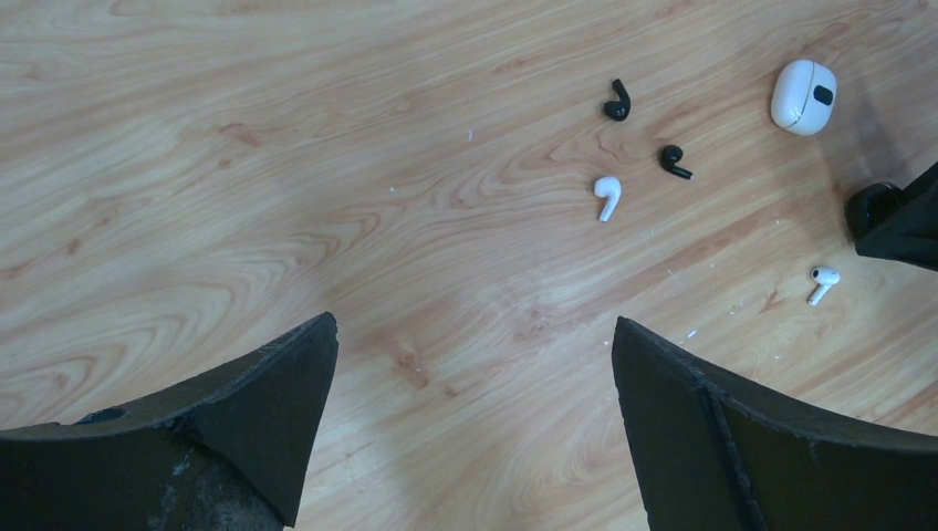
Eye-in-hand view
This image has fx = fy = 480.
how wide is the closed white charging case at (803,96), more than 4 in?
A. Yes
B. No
B
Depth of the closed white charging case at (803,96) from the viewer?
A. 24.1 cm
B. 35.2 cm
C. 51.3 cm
B
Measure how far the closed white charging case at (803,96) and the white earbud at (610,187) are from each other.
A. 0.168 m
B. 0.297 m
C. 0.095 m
A
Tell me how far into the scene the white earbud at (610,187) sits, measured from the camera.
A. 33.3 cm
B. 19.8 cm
A
